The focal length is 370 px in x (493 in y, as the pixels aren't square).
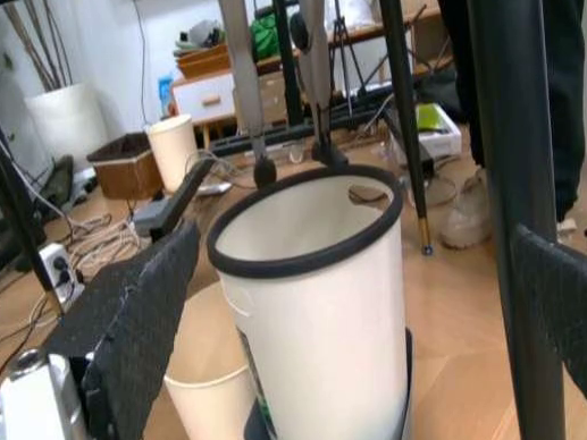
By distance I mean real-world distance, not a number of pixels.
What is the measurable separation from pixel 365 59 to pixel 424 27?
16.05 inches

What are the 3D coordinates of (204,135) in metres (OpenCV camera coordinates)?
(-0.574, -0.414, 2.435)

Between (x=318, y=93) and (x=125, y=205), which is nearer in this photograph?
(x=318, y=93)

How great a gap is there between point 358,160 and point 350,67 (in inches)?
30.88

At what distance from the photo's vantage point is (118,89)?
2.713 metres

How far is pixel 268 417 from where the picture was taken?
16.78 inches

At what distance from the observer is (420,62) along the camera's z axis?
7.059 feet

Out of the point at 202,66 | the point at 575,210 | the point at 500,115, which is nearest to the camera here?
the point at 500,115

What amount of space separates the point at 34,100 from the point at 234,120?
1215mm

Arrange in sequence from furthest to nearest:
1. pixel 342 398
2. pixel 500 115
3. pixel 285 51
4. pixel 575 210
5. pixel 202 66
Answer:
pixel 202 66, pixel 285 51, pixel 575 210, pixel 342 398, pixel 500 115

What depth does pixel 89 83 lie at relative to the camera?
99.12 inches

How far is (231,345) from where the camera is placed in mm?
727

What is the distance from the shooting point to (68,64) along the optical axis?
8.884ft

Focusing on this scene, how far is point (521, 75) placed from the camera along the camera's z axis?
23.3 cm

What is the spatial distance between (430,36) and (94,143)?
2227 millimetres

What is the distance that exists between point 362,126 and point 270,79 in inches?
22.45

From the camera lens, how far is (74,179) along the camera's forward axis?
2.478 meters

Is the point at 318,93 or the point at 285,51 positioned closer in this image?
the point at 318,93

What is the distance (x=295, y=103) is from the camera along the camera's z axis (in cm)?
189.8

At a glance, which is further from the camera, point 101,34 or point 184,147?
point 101,34

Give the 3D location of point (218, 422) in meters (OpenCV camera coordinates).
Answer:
(-0.111, 0.224, 0.548)

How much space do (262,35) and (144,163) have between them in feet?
2.853

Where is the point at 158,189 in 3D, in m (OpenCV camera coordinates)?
(-0.778, -0.132, 2.172)
